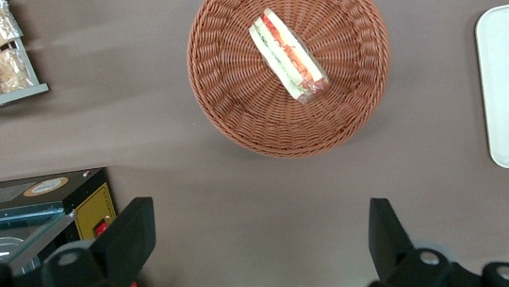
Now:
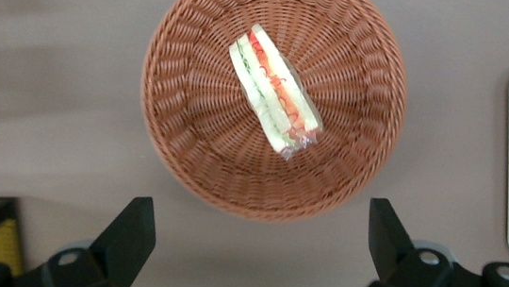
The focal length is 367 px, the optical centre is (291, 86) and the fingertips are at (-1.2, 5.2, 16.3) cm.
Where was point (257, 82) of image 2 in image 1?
[274, 52]
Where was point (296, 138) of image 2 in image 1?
[308, 87]
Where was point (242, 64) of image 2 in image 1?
[260, 40]
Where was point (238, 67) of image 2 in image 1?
[258, 43]
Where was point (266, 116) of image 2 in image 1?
[284, 75]
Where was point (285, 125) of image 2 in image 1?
[298, 79]
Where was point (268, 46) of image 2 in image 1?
[278, 24]
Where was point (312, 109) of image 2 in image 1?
[317, 66]
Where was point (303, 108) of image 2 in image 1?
[310, 65]
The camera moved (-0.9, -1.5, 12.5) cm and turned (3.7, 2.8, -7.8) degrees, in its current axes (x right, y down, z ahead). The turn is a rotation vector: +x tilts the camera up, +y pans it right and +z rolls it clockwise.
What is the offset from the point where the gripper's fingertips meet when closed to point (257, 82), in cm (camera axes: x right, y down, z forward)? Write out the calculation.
Match in image 1: (274, 52)
Lens distortion: small
With the camera's turn undone = (274, 52) rotated by (-3.7, -2.8, 7.8) degrees = (259, 72)
Shift in y = 72 - 82 = -10 px
Pixels from centre = 72 - 86 = -14 px
Depth = (focal length * move down - pixels from centre * move ahead) / shift = (367 * (-1.5) - (-14) * 12.5) / (-10) = (-550.5 - (-175)) / (-10) = -375.5 / (-10) = 37.5 cm
Right of the camera = (x - centre x) * depth / focal length = (257 - 291) * 37.5 / 367 = -3.5 cm
Down from the camera = (y - centre y) * depth / focal length = (82 - 86) * 37.5 / 367 = -0.4 cm
Offset = (right, down, depth) - fingertips = (-3.5, -0.4, 37.5) - (-1.2, 5.2, 16.3) = (-2.3, -5.6, 21.2) cm
Between the fingers? no
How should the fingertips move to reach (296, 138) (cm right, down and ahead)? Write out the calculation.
Match in image 1: (308, 87)
Lens distortion: small
With the camera's turn undone = (308, 87) rotated by (-3.7, -2.8, 7.8) degrees = (288, 112)
Shift in y = 112 - 138 = -26 px
Pixels from centre = 112 - 86 = 26 px
Depth = (focal length * move down - pixels from centre * move ahead) / shift = (367 * (-1.5) - 26 * 12.5) / (-26) = (-550.5 - 325) / (-26) = -875.5 / (-26) = 33.7 cm
Right of the camera = (x - centre x) * depth / focal length = (296 - 291) * 33.7 / 367 = 0.5 cm
Down from the camera = (y - centre y) * depth / focal length = (138 - 86) * 33.7 / 367 = 4.8 cm
Offset = (right, down, depth) - fingertips = (0.5, 4.8, 33.7) - (-1.2, 5.2, 16.3) = (1.7, -0.4, 17.4) cm
Between the fingers? no
